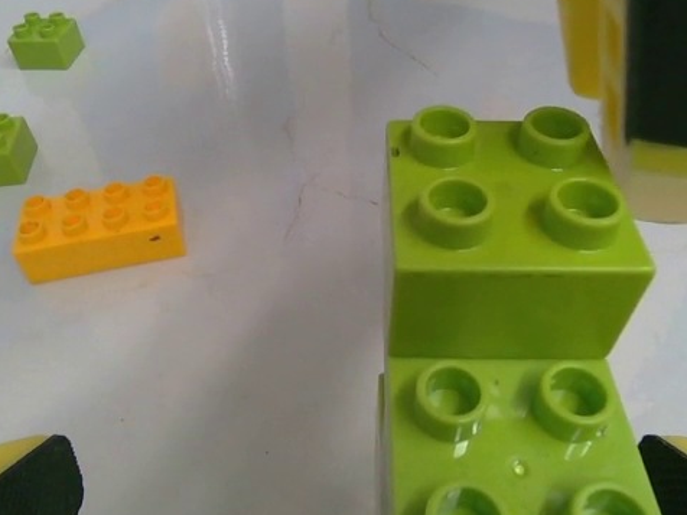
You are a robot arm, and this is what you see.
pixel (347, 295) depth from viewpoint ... 9 in
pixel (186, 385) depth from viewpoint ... 8 in
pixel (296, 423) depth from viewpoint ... 7 in
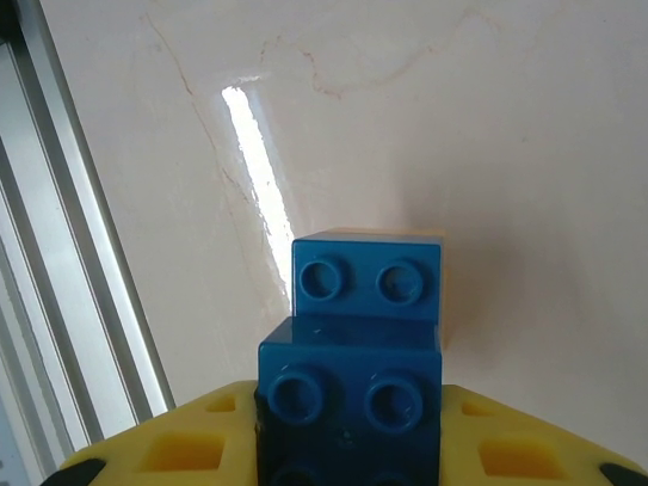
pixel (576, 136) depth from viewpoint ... 6 in
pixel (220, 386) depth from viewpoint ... 8 in
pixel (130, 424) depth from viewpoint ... 8 in
